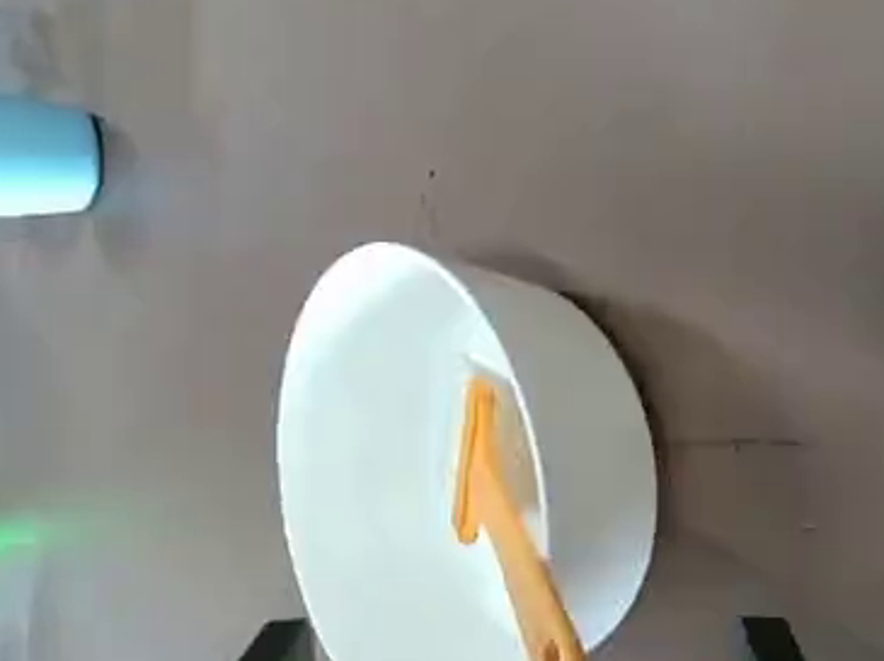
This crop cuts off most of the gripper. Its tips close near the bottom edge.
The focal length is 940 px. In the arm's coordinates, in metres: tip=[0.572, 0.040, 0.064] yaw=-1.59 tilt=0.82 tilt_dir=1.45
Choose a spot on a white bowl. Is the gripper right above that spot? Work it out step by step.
White bowl: pixel (388, 524)
Where the gripper would land: (771, 555)
Error right in the picture ≈ -0.119 m
Error up in the picture ≈ -0.012 m (as if seen from straight overhead; perspective puts the point's pixel above the landing spot)
Picture right, in the arm's axes = (cos(yaw), sin(yaw)) = (cos(-1.59), sin(-1.59)) = (-0.019, -1.000)
Picture up, in the arm's axes = (-sin(yaw), cos(yaw)) = (1.000, -0.019)
Move = error right × picture right + error up × picture up = -0.119 × (-0.019, -1.000) + (-0.012) × (1.000, -0.019) = (-0.010, 0.119) m
Goal = tip + move = (0.572, 0.040) + (-0.010, 0.119) = (0.562, 0.159) m
Distance to move = √((-0.010)² + 0.119²) = 0.119 m
Lined up (within 0.02 m)? 0.119 ≥ 0.02, so no
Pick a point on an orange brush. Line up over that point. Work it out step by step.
Orange brush: pixel (519, 562)
Where the gripper would land: (771, 555)
Error right in the picture ≈ -0.028 m
Error up in the picture ≈ 0.001 m
Picture right, in the arm's axes = (cos(yaw), sin(yaw)) = (cos(-1.59), sin(-1.59)) = (-0.019, -1.000)
Picture up, in the arm's axes = (-sin(yaw), cos(yaw)) = (1.000, -0.019)
Move = error right × picture right + error up × picture up = -0.028 × (-0.019, -1.000) + 0.001 × (1.000, -0.019) = (0.002, 0.028) m
Goal = tip + move = (0.572, 0.040) + (0.002, 0.028) = (0.574, 0.068) m
Distance to move = √(0.002² + 0.028²) = 0.028 m
Lined up before the move (within 0.02 m)? 0.028 ≥ 0.02, so no
